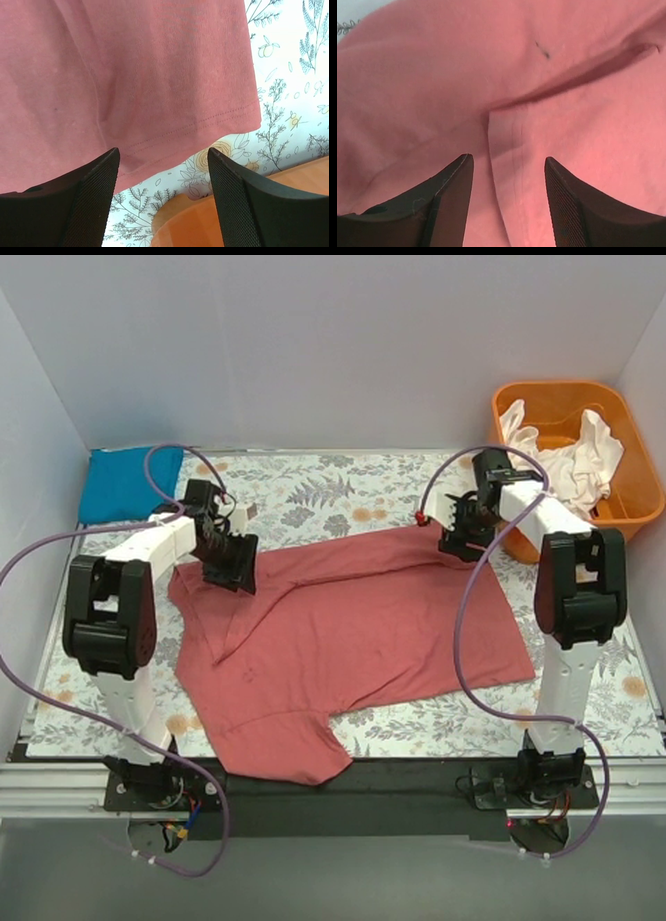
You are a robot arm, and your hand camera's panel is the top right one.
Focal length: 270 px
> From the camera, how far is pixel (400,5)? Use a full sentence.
The picture puts pixel (400,5) at a depth of 12.0 cm.
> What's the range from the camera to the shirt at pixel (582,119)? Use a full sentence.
The z-distance from the camera to the shirt at pixel (582,119) is 18.1 cm.
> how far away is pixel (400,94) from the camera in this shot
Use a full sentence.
Seen from the camera, pixel (400,94) lies at a depth of 13.5 cm.
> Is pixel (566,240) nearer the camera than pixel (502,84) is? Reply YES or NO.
YES
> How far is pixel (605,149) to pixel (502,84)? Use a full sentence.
Measured in 3D, the distance from pixel (605,149) to pixel (502,84) is 10.3 cm.
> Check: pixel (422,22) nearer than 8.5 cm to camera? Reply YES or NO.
NO
